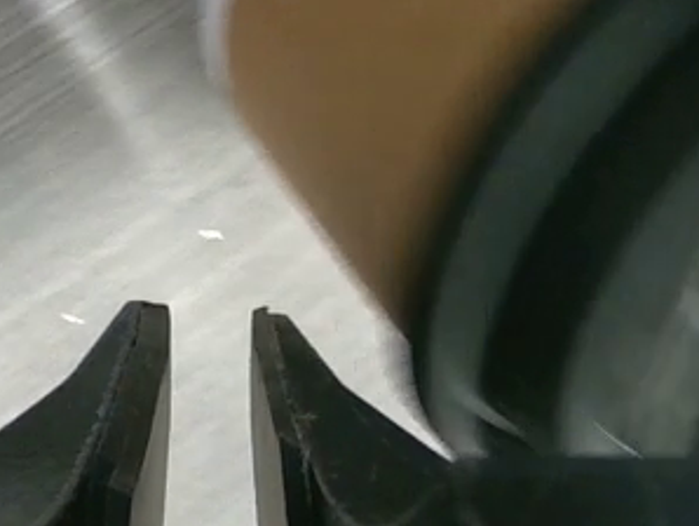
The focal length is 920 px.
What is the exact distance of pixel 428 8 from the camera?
11.3 centimetres

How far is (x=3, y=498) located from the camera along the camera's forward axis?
0.234 feet

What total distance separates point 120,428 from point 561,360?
4.7 cm

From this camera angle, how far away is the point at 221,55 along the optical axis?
17.6cm

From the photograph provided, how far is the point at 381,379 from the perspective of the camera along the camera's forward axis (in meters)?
0.27

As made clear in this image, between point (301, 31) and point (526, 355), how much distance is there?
59 mm

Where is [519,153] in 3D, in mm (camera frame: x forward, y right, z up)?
(96, 17, 11)

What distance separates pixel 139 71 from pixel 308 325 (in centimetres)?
8.9

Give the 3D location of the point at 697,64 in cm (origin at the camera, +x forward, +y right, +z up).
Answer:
(9.4, 3.4, 2.0)

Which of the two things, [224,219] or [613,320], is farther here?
[224,219]

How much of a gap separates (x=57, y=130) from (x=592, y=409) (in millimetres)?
108

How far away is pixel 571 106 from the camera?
9.6cm

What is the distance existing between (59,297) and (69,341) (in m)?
0.01

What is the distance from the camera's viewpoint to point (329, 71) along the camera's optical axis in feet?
0.41

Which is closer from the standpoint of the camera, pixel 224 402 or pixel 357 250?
pixel 357 250

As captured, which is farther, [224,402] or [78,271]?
[224,402]

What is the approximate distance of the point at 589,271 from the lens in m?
0.10

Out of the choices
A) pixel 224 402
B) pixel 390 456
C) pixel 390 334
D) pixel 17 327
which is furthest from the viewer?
pixel 390 334

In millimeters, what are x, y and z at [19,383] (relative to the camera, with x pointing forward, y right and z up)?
(194, -71, -26)

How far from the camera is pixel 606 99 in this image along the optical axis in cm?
9.6

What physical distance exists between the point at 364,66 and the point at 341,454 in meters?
0.05

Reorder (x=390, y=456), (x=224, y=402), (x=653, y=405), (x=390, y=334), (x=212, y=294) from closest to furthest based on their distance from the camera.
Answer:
(x=390, y=456) < (x=653, y=405) < (x=212, y=294) < (x=224, y=402) < (x=390, y=334)

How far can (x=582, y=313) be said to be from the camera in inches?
3.90
